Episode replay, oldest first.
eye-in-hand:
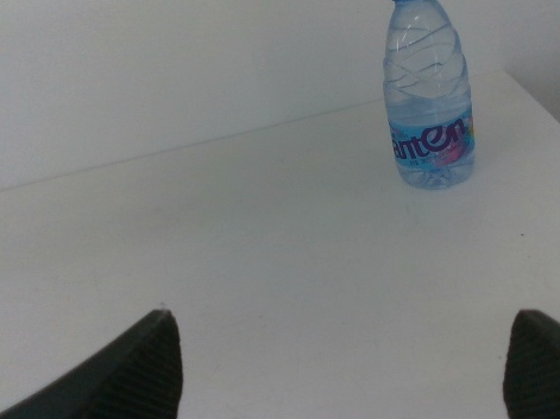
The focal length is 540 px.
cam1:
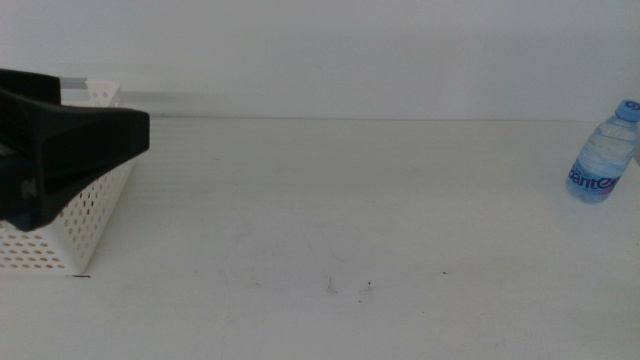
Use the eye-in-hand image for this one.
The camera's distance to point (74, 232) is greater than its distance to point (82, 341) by 0.144 m.
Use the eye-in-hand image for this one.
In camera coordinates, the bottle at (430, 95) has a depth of 0.390 m.
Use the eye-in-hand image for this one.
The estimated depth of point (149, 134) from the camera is 0.632 m.
